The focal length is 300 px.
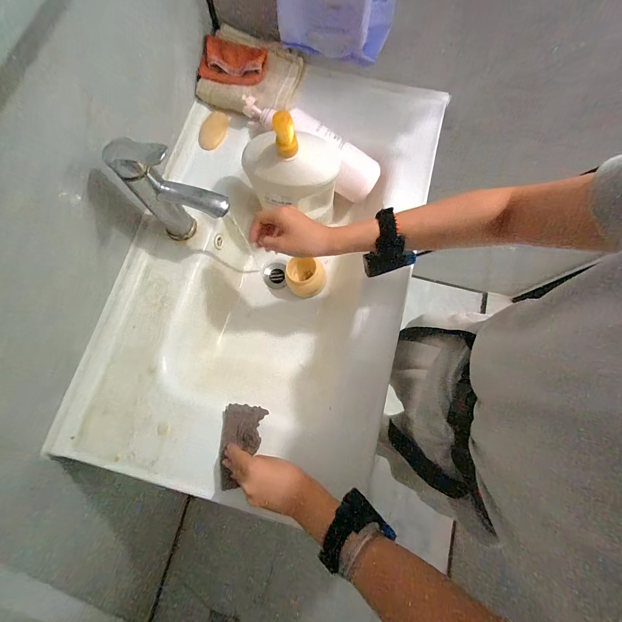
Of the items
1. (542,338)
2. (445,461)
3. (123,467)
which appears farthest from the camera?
(123,467)

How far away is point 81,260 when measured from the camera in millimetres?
435

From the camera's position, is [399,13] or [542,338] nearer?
[542,338]

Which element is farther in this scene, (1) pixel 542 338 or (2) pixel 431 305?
(2) pixel 431 305

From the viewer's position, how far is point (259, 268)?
0.63 meters

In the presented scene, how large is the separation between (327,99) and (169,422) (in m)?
0.64

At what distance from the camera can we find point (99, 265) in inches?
17.83

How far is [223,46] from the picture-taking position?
21.27 inches

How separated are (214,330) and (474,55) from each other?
27.13 inches

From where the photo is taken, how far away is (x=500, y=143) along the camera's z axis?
2.233ft

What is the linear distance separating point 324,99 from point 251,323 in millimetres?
460

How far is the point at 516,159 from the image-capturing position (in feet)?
2.30

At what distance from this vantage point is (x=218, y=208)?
41.2 cm

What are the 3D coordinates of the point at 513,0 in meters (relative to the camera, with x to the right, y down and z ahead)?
(0.301, -0.461, 0.442)

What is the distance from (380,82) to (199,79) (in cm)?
34.1

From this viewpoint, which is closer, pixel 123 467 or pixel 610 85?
pixel 123 467

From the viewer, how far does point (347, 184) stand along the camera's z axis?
0.56 meters

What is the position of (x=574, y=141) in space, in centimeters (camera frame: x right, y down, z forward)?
(55.7, -35.8, 63.0)

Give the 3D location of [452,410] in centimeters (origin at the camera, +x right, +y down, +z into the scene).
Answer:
(16.9, 11.9, 35.6)

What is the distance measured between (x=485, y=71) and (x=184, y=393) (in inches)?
30.90

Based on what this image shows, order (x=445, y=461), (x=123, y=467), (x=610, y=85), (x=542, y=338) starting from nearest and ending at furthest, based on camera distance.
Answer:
1. (x=542, y=338)
2. (x=445, y=461)
3. (x=123, y=467)
4. (x=610, y=85)

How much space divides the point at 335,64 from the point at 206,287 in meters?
0.48

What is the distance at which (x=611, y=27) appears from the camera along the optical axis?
44.7 centimetres
